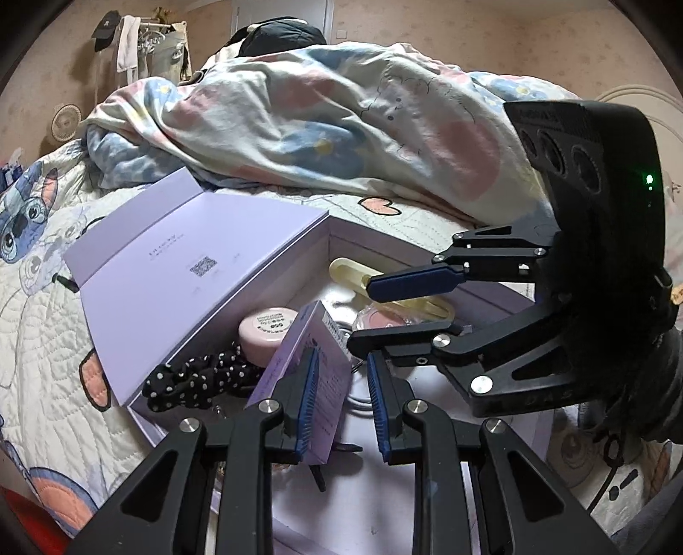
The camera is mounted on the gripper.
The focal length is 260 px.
lens-to-point (285, 327) distance (m) ... 0.169
range to point (209, 82) (m) ... 0.346
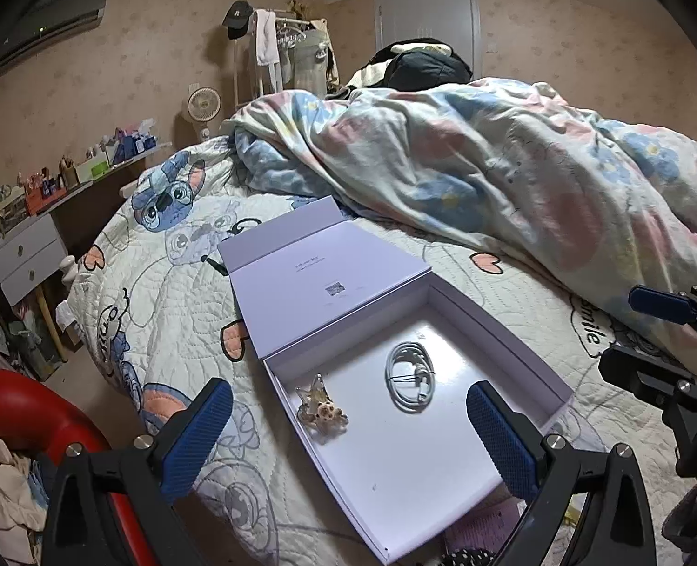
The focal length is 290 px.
lens-to-point (344, 135) distance (m) ... 0.567
range to point (434, 95) (m) ... 0.494
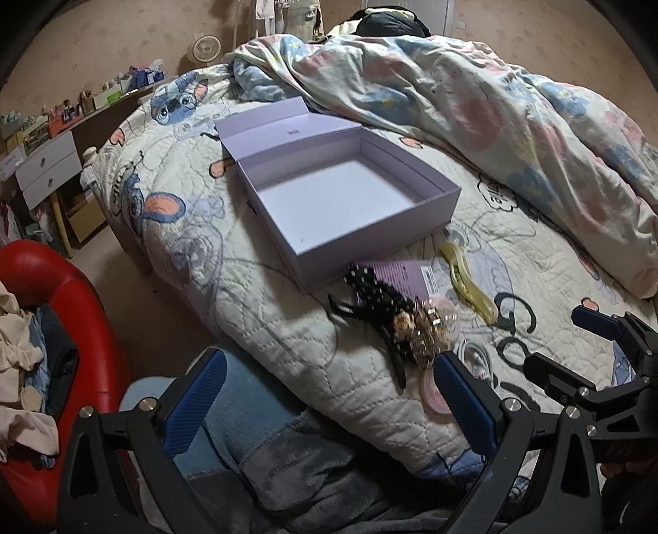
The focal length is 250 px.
lens-to-point (231, 207) distance (m) ... 0.327
range to point (160, 170) (m) ... 0.378
